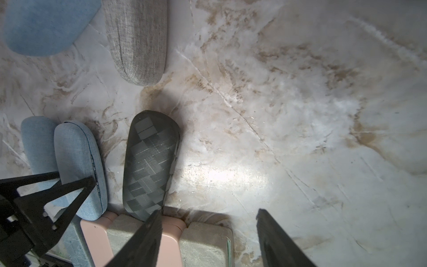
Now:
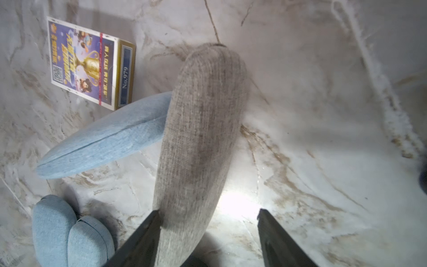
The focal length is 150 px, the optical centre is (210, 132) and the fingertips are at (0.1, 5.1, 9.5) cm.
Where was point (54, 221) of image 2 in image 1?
[38, 130]
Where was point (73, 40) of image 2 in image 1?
out of view
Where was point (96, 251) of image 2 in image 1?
[77, 140]
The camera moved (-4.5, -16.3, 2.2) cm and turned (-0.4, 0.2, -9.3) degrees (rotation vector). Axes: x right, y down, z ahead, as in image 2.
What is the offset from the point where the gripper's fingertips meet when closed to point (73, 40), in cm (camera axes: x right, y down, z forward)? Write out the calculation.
In image 1: out of view, so can't triangulate
Depth by eye ≈ 13.8 cm
Right of the camera ≈ -12.6 cm
Down from the camera ≈ -7.9 cm
Offset = (right, down, depth) − fingertips = (-12.6, -7.9, 13.8) − (0.1, 5.1, 9.5) = (-12.7, -13.0, 4.3) cm
Would closing now pinch that exact spot? no
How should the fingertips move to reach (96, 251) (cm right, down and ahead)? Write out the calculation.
In image 1: (77, 140)
Lens distortion: small
Corrected for the turn = (77, 140) rotated by (0.4, -0.2, 9.3) degrees = (77, 117)
Shift in y = 117 − 251 = -134 px
Pixels from centre = 117 − 132 = -15 px
Depth = (focal length × move down − pixels from centre × move ahead) / shift = (150 × (-16.3) − (-15) × 2.2) / (-134) = (-2445 − (-33)) / (-134) = -2412 / (-134) = 18.0 cm
Right of the camera ≈ -13.7 cm
Down from the camera ≈ 13.3 cm
Offset = (right, down, depth) − fingertips = (-13.7, 13.3, 18.0) − (0.1, 5.1, 9.5) = (-13.8, 8.2, 8.5) cm
Would closing now pinch that exact spot? no
